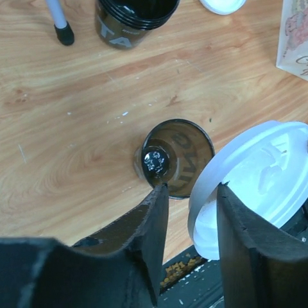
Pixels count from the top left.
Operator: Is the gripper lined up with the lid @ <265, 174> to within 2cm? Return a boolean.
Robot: false
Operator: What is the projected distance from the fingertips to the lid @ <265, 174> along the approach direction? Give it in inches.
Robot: Close to 0.5in.
